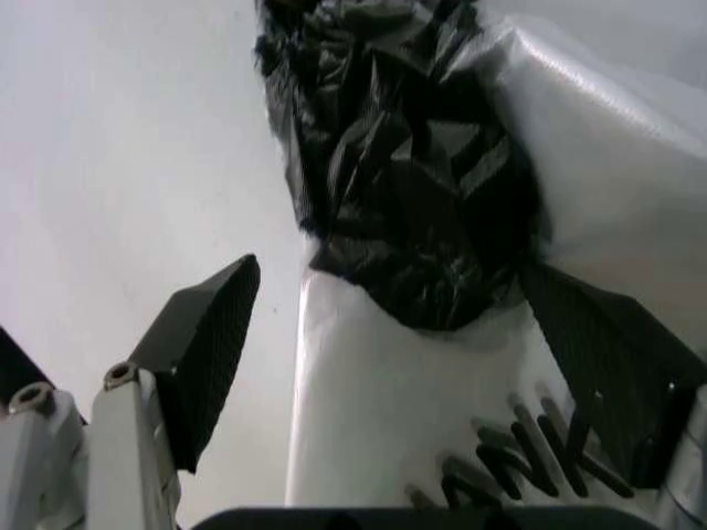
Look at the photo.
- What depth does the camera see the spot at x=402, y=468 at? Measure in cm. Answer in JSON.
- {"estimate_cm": 16.4}
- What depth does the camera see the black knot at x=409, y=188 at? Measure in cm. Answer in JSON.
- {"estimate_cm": 11.2}
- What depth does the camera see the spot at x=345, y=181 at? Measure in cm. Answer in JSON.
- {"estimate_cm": 12.0}
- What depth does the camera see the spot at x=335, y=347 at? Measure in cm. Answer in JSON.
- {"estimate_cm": 15.2}
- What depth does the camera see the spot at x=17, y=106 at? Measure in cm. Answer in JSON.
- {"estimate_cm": 26.3}
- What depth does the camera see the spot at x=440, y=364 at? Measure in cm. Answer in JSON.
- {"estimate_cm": 14.4}
